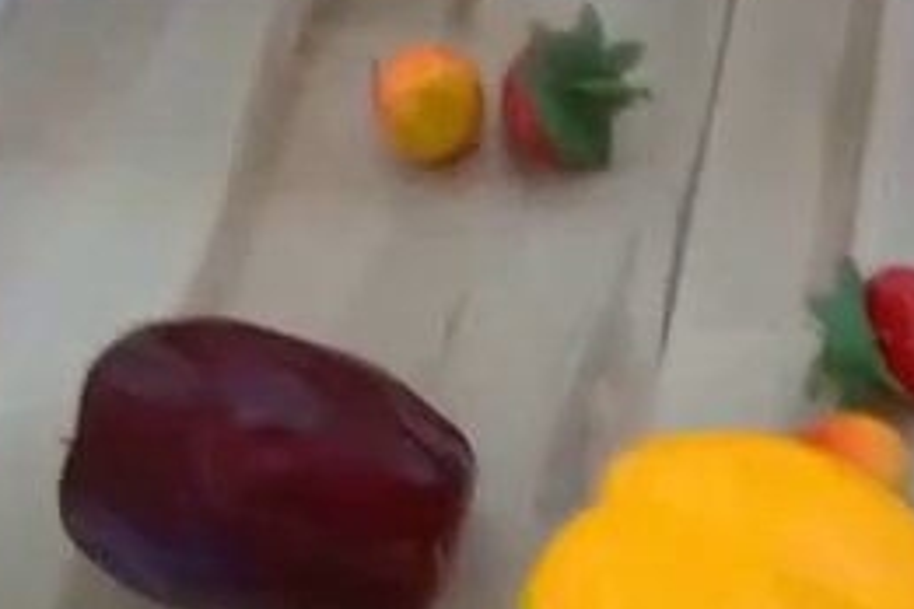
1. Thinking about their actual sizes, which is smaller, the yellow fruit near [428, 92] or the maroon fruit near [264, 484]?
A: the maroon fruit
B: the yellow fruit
B: the yellow fruit
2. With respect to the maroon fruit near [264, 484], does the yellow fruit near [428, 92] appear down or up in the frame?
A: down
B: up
B: up
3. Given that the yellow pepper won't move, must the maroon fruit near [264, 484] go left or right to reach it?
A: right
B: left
A: right
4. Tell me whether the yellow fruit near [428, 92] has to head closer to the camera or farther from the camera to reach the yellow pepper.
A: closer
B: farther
A: closer
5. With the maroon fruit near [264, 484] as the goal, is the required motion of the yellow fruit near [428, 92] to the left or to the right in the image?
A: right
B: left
B: left
